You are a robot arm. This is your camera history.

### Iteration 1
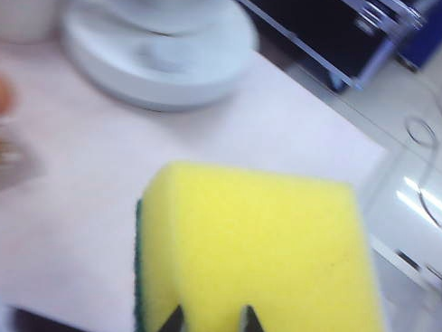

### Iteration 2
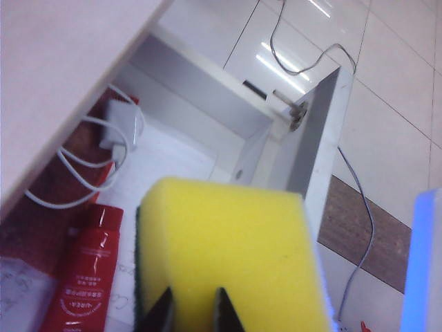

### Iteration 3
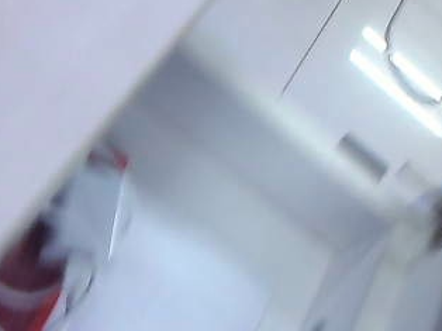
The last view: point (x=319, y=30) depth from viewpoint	134cm
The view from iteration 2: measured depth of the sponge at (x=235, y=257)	11cm
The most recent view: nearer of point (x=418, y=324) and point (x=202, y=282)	Point (x=418, y=324)
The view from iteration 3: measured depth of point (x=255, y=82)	37cm
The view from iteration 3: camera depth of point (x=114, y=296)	34cm
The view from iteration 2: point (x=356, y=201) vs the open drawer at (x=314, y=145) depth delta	102cm
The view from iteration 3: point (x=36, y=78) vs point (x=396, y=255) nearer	Point (x=36, y=78)
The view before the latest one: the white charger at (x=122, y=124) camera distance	33cm
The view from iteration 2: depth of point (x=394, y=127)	161cm
